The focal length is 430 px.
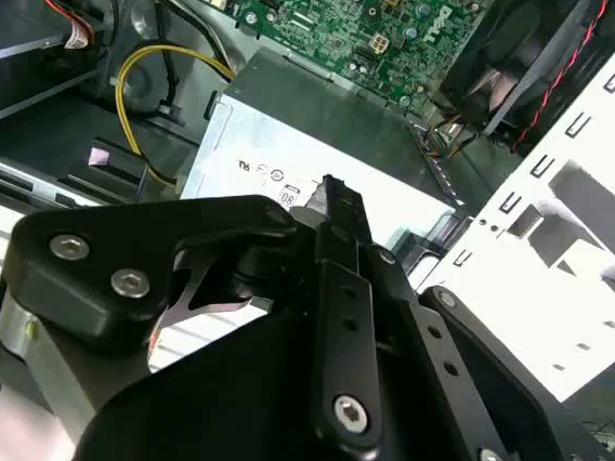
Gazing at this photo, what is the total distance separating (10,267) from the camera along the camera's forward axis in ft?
0.239

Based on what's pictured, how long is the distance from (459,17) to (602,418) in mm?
2157

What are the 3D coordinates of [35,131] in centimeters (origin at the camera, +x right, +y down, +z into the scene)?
(-17.5, -6.4, 27.2)

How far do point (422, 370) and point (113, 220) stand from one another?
0.227 ft

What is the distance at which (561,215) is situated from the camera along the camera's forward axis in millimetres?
394

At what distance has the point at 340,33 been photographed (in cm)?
31.4

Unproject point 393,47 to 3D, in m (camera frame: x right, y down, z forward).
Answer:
(0.064, -0.136, 0.317)

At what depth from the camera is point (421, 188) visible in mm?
226

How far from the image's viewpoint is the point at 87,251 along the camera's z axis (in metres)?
0.077

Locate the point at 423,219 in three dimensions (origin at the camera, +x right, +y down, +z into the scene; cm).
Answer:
(6.2, -0.6, 23.0)

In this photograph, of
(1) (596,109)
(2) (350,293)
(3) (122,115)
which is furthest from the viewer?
(3) (122,115)

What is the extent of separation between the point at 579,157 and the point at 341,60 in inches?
8.75

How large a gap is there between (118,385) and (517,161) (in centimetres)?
20.2

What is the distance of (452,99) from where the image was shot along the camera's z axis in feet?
0.858

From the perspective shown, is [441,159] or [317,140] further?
[441,159]

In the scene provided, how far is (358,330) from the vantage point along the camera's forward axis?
8.4 centimetres

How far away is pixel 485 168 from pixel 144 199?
0.682 ft

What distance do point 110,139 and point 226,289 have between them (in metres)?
0.246

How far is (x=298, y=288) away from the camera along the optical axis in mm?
111

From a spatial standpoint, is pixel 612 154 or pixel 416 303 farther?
pixel 612 154

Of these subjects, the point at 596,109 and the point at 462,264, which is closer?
the point at 596,109

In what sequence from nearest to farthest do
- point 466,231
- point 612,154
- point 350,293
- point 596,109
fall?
point 350,293 < point 596,109 < point 466,231 < point 612,154

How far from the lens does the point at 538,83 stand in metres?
0.191
